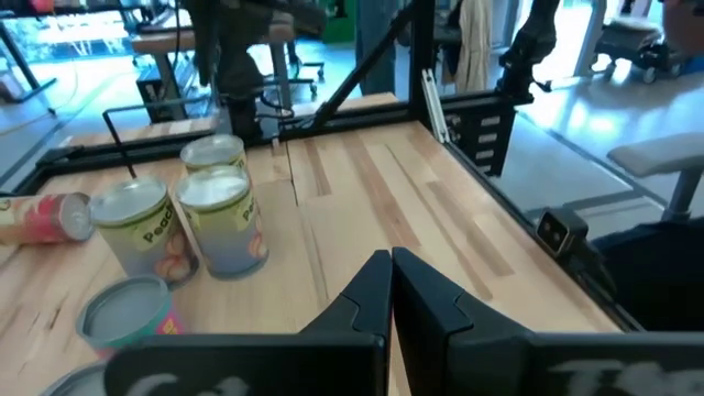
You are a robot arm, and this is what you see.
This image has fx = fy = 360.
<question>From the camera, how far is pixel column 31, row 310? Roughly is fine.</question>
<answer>Approximately 0.40 m.</answer>
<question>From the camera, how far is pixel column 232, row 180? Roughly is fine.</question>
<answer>Approximately 0.34 m.</answer>
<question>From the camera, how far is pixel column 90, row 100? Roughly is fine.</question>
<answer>Approximately 3.08 m.</answer>
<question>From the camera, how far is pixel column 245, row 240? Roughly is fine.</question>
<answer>Approximately 0.35 m.</answer>
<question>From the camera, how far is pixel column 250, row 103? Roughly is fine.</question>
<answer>Approximately 0.68 m.</answer>
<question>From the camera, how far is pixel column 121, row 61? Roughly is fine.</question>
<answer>Approximately 3.80 m.</answer>
